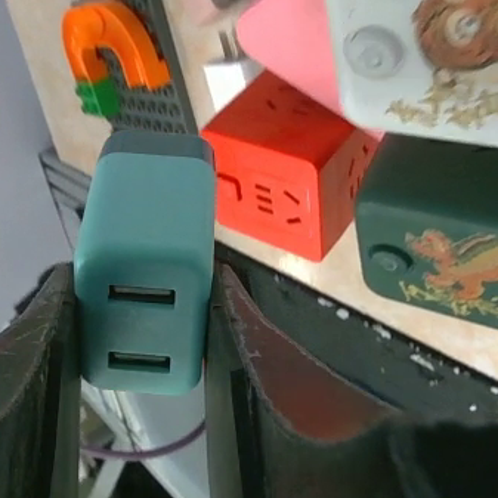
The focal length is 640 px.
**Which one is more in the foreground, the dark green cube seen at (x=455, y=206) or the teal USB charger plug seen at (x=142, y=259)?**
The teal USB charger plug is closer.

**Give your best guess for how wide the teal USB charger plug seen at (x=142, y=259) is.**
Looks like 2.6 centimeters.

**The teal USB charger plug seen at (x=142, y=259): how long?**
Around 5.3 centimeters long.

